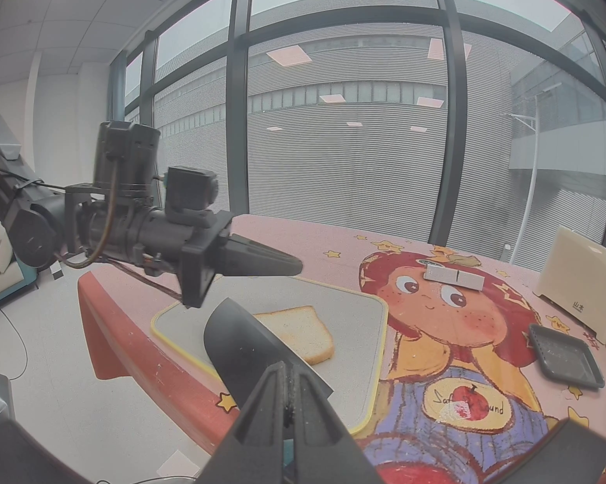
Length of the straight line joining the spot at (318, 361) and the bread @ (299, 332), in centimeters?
around 4 centimeters

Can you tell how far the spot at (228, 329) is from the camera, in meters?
around 0.19 meters

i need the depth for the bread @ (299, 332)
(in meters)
around 0.19 meters

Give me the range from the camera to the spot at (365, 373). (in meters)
around 0.16 meters

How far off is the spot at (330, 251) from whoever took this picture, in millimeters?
around 434 millimeters

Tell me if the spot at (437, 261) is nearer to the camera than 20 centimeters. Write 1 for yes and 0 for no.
0

